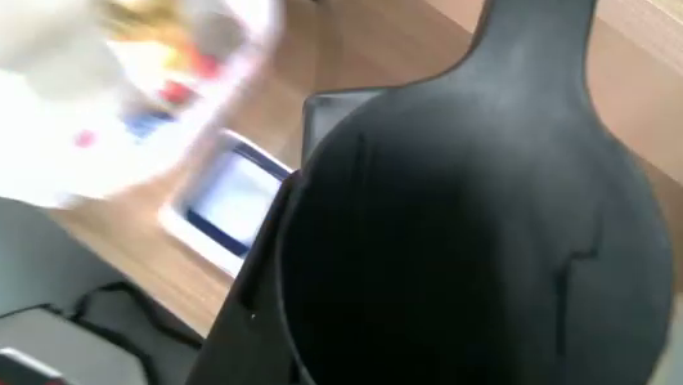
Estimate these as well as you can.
the depth at point (304, 83) (centimetres)? Number only. 43.9
Along the viewing direction, how far away is point (275, 169) (centimetres)? Number only. 41.3
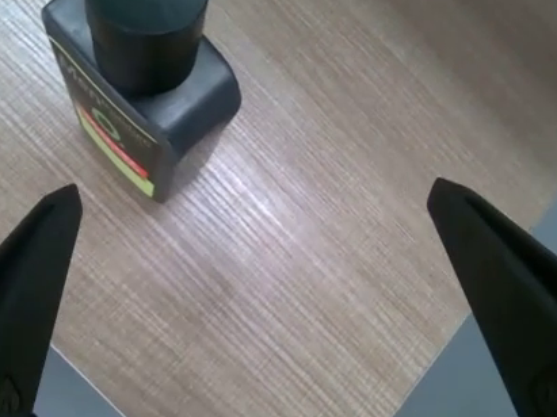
the depth at point (195, 287) (centimetres)? Number only. 22.7
Along the viewing direction, how far away is point (328, 33) (centimetres)? Number only. 27.0
